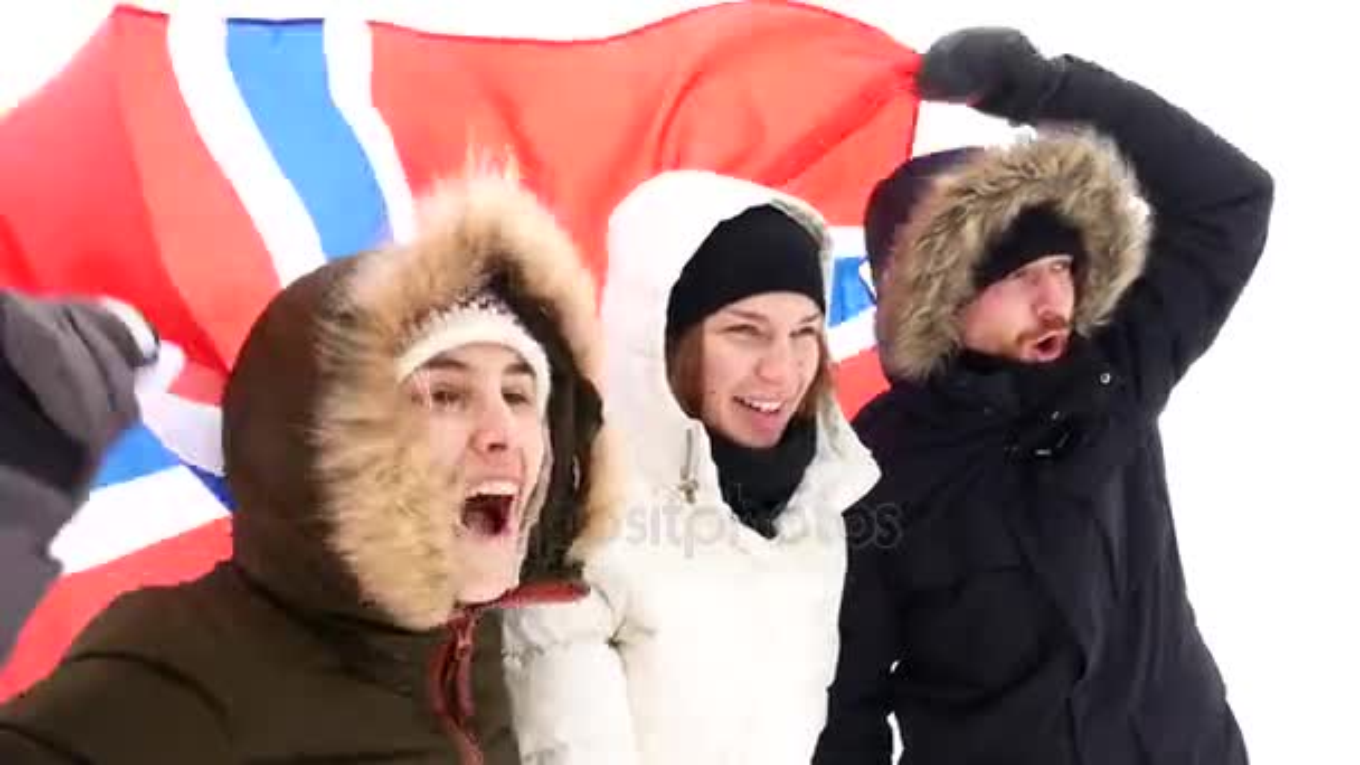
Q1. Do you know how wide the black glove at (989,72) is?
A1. About 0.3 feet, judging by the image.

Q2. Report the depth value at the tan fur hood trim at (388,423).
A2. Looks like 6.7 feet.

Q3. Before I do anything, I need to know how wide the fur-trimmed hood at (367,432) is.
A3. Probably around 1.1 feet.

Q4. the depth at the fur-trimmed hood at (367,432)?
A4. That's 6.7 feet.

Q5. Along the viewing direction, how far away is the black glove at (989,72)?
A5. I'd estimate 8.7 feet.

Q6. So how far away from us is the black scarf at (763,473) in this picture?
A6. 8.1 feet.

